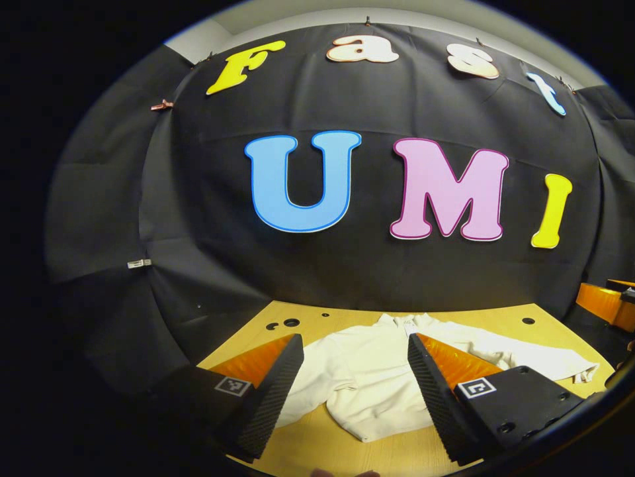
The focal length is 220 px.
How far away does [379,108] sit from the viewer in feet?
1.52

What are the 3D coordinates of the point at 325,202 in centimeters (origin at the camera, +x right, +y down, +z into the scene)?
(1.9, -11.2, 57.3)

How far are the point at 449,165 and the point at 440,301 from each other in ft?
1.60

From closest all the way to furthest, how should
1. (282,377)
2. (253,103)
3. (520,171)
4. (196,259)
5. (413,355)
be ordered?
1. (282,377)
2. (413,355)
3. (520,171)
4. (253,103)
5. (196,259)

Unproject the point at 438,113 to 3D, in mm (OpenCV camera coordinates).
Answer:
(312, -403, 419)

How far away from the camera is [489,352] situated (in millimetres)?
318

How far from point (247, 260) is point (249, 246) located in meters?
0.06

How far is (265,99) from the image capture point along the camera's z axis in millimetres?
532

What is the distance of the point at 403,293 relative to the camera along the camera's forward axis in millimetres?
615

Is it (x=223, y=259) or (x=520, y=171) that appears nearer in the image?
(x=520, y=171)

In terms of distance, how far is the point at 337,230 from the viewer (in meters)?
0.60

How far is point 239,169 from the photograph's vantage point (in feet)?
2.02

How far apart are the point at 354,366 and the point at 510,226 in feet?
2.08

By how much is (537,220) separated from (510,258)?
0.18m

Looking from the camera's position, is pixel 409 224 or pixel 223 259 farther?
pixel 223 259

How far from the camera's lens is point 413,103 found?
0.43m

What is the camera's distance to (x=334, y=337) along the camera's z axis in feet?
1.81

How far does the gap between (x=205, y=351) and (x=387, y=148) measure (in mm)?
1058

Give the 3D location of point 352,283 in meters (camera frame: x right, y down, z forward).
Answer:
(0.109, 0.166, 0.659)

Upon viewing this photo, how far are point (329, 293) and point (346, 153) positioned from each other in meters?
0.51

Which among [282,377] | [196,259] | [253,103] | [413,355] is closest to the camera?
[282,377]

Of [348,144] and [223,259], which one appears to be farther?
[223,259]

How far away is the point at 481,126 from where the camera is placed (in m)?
0.38
